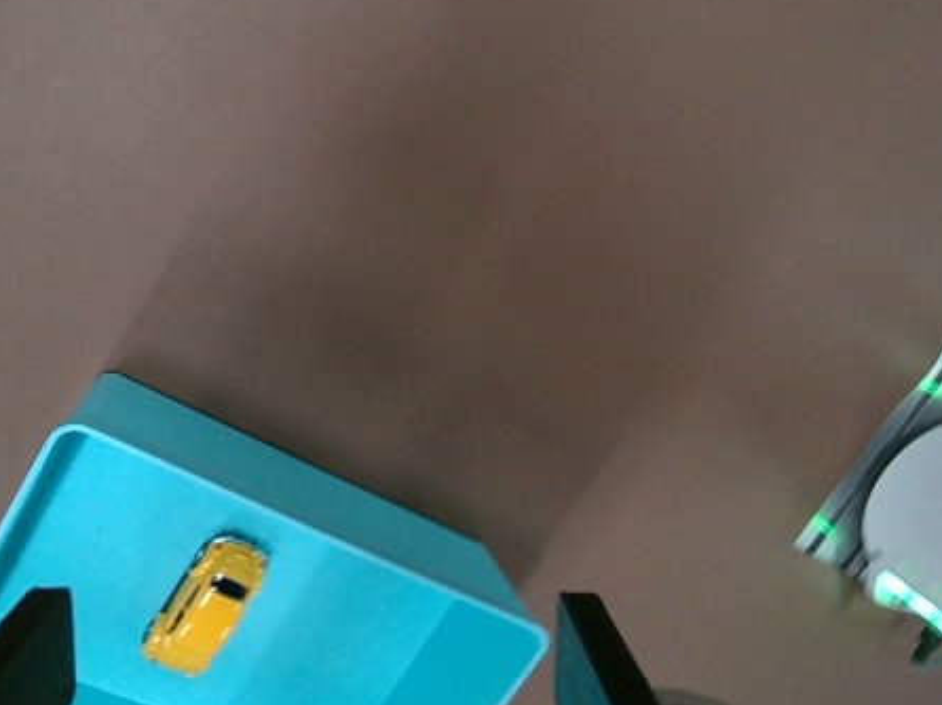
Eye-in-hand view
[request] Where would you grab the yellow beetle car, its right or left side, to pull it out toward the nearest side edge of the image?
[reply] Left.
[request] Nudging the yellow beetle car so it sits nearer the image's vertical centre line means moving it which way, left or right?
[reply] Right.
